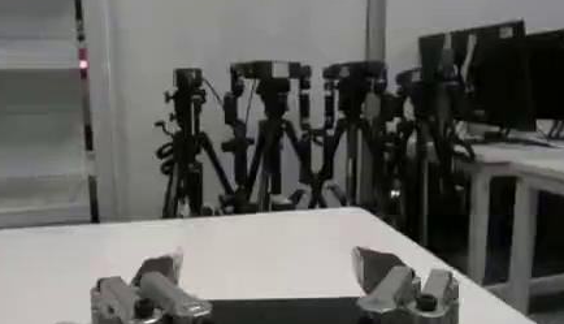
Prompt: what is distance of the spot at pixel (x=57, y=223) to the camera
Response: 1.02 m.

Prompt: The spot at pixel (x=179, y=60) and the spot at pixel (x=377, y=243): which one is nearer to the camera?
Response: The spot at pixel (x=377, y=243).

Prompt: Tell me how far into the scene the spot at pixel (x=13, y=256) sits, measured from the camera.
Response: 0.55 m.

Prompt: Is the distance from the camera to the spot at pixel (x=424, y=132) greater than the distance to the spot at pixel (x=433, y=24)? (yes/no)
Response: No.

